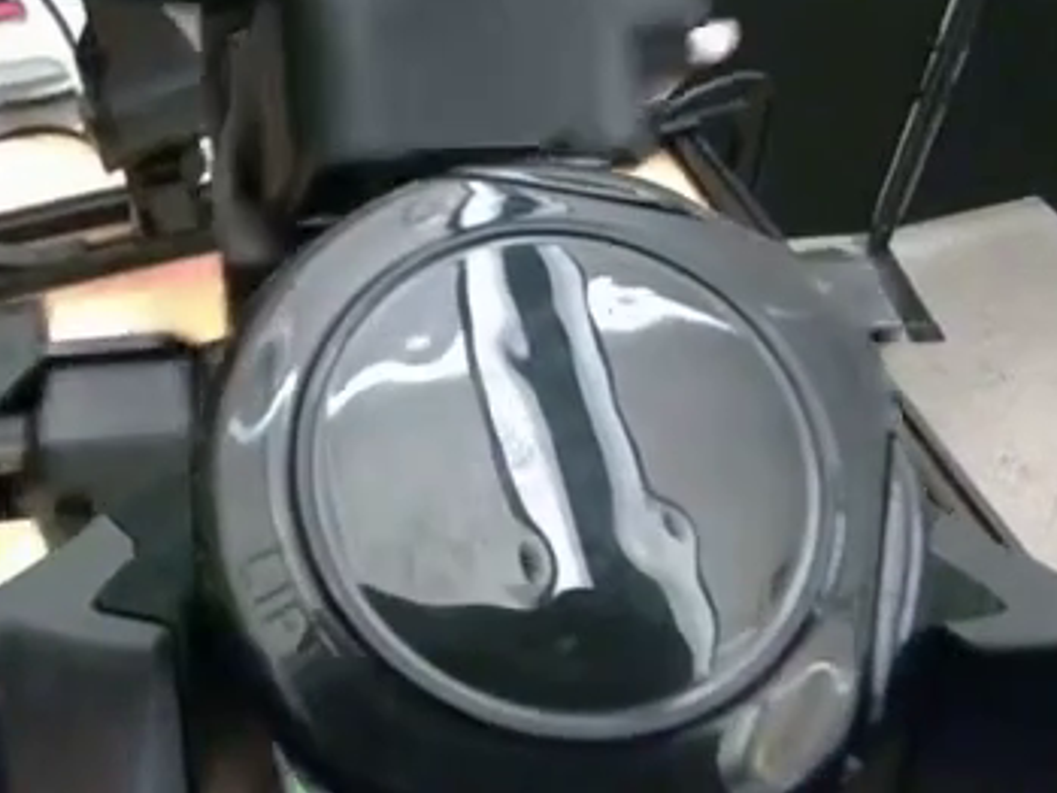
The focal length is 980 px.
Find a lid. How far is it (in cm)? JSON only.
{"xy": [558, 452], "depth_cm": 6.1}
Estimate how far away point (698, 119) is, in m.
0.737
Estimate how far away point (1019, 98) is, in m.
1.646
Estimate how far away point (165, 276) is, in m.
0.685
